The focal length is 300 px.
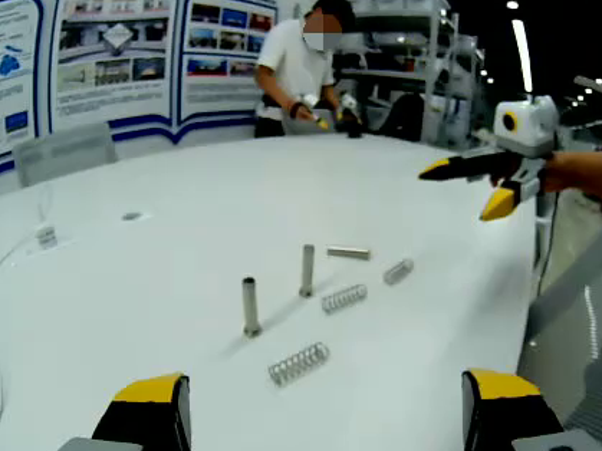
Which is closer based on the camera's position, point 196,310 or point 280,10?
point 196,310

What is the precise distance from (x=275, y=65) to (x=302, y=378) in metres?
1.43

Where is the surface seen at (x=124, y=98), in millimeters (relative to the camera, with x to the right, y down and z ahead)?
(-1260, -901, 1761)

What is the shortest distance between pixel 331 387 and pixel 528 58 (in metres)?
5.68

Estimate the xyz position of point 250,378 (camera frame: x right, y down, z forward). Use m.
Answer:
(-0.042, 0.122, 0.220)

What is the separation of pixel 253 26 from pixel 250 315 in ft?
9.05

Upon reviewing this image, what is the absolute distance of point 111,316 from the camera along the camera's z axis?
0.27 metres

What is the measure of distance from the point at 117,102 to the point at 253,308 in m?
2.16

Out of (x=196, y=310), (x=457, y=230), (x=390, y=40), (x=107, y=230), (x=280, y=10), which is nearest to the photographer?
(x=196, y=310)

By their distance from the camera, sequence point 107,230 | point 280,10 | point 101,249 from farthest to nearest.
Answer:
point 280,10, point 107,230, point 101,249

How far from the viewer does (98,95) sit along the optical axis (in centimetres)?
160.7

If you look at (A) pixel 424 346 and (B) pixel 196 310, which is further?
(B) pixel 196 310

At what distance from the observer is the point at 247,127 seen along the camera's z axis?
2686 mm

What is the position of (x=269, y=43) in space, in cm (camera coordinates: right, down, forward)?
(-16.9, -90.6, 132.3)

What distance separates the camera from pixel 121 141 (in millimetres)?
1873

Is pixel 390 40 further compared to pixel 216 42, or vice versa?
pixel 390 40

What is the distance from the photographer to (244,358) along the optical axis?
239 mm

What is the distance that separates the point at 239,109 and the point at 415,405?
8.867 ft

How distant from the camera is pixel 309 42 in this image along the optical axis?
4.459 feet

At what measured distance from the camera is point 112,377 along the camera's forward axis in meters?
0.20

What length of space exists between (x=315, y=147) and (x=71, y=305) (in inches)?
42.81

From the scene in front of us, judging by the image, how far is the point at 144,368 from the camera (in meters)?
0.21

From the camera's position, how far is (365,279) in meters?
0.36
